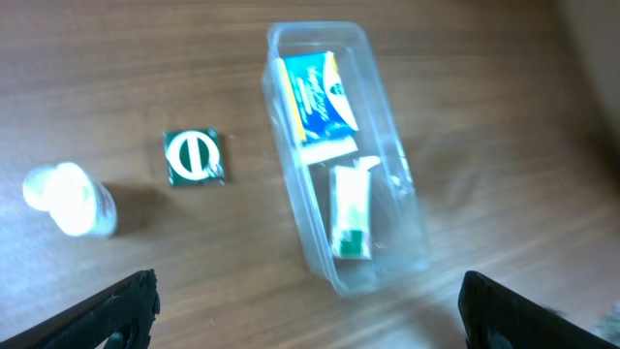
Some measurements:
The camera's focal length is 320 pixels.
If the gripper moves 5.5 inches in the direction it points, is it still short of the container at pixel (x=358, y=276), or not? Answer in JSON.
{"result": true}
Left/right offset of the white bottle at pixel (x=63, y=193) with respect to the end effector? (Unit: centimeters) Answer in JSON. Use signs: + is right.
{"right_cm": -19.3}
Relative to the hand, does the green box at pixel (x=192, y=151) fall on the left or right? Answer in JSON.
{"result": "left"}
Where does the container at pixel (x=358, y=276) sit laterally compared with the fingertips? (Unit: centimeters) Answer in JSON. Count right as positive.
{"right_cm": 6.7}
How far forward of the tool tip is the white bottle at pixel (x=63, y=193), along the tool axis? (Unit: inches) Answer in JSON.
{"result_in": 5.5}
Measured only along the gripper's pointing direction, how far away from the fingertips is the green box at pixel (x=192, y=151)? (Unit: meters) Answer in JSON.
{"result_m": 0.275}
